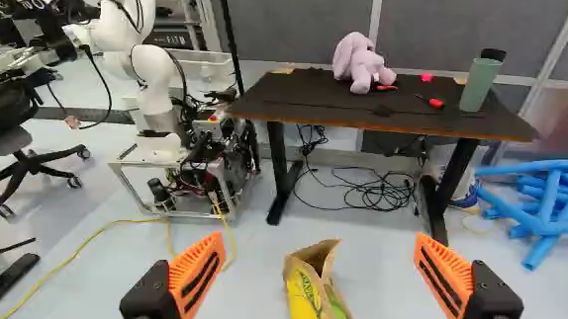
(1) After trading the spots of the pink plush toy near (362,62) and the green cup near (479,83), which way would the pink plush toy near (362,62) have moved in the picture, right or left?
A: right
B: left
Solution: A: right
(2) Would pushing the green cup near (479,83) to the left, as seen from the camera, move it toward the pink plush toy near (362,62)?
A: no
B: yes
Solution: B: yes
